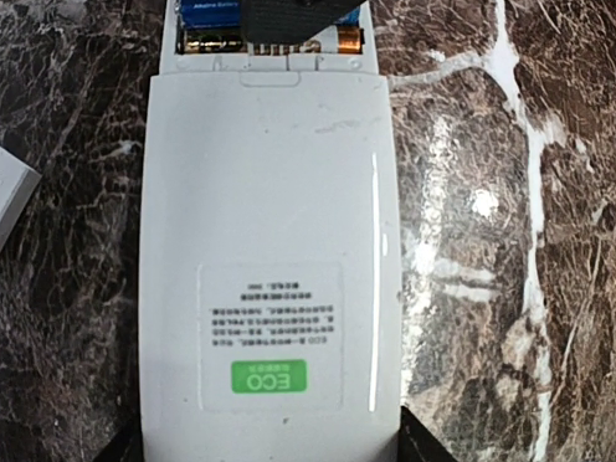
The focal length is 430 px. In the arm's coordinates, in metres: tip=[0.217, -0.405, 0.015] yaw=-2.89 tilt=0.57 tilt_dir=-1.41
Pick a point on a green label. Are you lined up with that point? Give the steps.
Green label: at (262, 378)
Where the gripper would land: (271, 432)
Error right in the picture ≈ -0.003 m
Error up in the picture ≈ 0.018 m
Picture right, in the arm's axes = (cos(yaw), sin(yaw)) = (cos(-2.89), sin(-2.89)) = (-0.969, -0.249)
Picture up, in the arm's axes = (-sin(yaw), cos(yaw)) = (0.249, -0.969)
Move = error right * picture right + error up * picture up = -0.003 * (-0.969, -0.249) + 0.018 * (0.249, -0.969) = (0.007, -0.017) m
Target = tip + move = (0.217, -0.405) + (0.007, -0.017) = (0.224, -0.422) m
Length of the move = sqrt(0.007^2 + (-0.017)^2) = 0.018 m
Lined up (within 0.02 m)? 0.018 < 0.02, so yes
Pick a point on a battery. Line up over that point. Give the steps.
Battery: at (339, 37)
Where the gripper would land: (271, 432)
Error right in the picture ≈ 0.017 m
Error up in the picture ≈ 0.092 m
Picture right, in the arm's axes = (cos(yaw), sin(yaw)) = (cos(-2.89), sin(-2.89)) = (-0.969, -0.249)
Picture up, in the arm's axes = (-sin(yaw), cos(yaw)) = (0.249, -0.969)
Move = error right * picture right + error up * picture up = 0.017 * (-0.969, -0.249) + 0.092 * (0.249, -0.969) = (0.006, -0.093) m
Target = tip + move = (0.217, -0.405) + (0.006, -0.093) = (0.223, -0.498) m
Length of the move = sqrt(0.006^2 + (-0.093)^2) = 0.093 m
Lined up already (within 0.02 m)? 0.093 >= 0.02, so no
